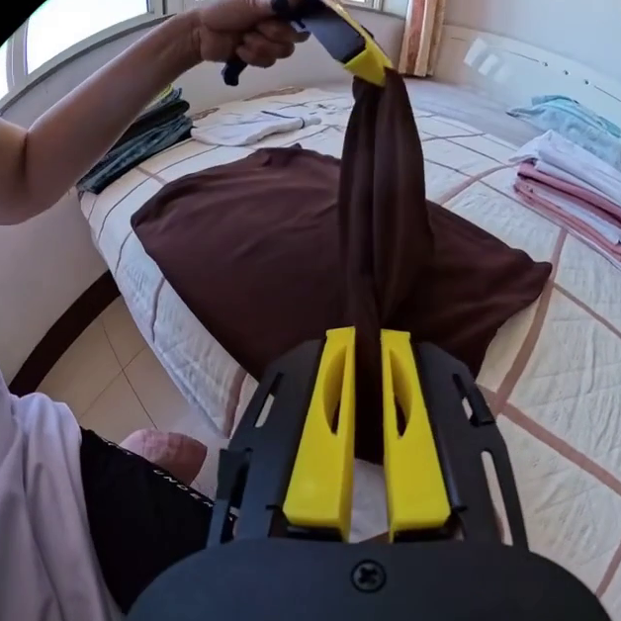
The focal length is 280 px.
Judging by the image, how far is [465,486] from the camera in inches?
2.00

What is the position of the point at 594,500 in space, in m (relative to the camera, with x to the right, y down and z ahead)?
(0.231, 0.149, 0.106)

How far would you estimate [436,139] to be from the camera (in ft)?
1.994

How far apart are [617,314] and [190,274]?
55.4 cm

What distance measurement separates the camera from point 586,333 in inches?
8.33

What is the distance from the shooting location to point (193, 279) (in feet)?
1.002

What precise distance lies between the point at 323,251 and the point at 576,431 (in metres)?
0.312

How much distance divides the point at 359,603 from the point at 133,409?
119.4 centimetres

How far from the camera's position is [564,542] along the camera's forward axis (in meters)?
0.098

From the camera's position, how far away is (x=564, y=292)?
0.836 ft

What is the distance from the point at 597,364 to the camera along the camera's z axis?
184mm

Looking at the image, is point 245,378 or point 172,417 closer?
point 245,378

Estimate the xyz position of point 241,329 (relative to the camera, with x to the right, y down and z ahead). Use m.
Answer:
(-0.064, 0.016, 0.259)

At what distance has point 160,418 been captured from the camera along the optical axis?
906 millimetres

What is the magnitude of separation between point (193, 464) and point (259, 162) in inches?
24.03

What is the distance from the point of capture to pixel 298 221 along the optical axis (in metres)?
0.345

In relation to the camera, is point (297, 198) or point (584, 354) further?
point (297, 198)

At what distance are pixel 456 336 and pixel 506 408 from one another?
0.259ft

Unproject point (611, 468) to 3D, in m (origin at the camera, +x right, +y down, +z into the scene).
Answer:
(0.264, 0.128, 0.117)

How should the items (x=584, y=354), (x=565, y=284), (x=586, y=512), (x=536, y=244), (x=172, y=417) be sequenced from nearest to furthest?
(x=586, y=512)
(x=584, y=354)
(x=565, y=284)
(x=536, y=244)
(x=172, y=417)

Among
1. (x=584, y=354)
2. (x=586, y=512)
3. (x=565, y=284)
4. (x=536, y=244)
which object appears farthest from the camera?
(x=536, y=244)

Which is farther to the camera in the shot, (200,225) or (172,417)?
(172,417)

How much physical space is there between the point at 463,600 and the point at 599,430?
10.59 inches
